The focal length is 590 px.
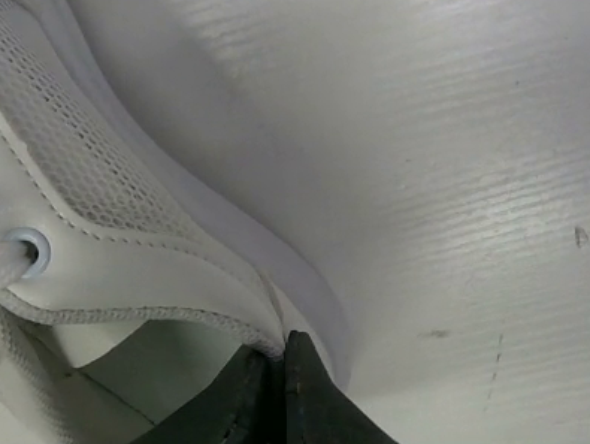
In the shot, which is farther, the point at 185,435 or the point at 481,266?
the point at 481,266

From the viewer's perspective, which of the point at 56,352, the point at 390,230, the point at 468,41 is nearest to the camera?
the point at 56,352

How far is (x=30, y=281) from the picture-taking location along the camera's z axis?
0.120 m

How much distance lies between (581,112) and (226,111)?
0.347 ft

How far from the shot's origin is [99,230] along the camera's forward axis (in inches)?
4.74

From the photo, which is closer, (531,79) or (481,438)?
(531,79)

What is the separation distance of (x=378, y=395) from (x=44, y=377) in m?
0.119

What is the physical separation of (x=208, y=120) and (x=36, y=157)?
0.238ft

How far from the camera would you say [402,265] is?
0.640 ft

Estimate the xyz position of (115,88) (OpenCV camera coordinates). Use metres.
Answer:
(-0.055, -0.040, 0.183)

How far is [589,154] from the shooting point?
179 mm

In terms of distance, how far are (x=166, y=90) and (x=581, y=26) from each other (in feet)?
0.397

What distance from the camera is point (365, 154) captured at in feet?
0.605

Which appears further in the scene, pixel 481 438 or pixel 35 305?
pixel 481 438

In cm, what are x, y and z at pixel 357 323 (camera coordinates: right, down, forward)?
(2.2, 3.6, 20.4)

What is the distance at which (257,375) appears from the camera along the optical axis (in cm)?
10.8

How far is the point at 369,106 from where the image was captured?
18.0cm

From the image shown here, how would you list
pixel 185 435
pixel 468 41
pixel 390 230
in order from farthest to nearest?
pixel 390 230 → pixel 468 41 → pixel 185 435

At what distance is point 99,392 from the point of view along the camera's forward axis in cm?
16.3

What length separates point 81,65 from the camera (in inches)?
6.06

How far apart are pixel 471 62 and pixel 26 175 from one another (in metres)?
0.123

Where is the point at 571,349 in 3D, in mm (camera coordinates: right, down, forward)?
(96, 44, 200)

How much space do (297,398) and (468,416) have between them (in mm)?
140
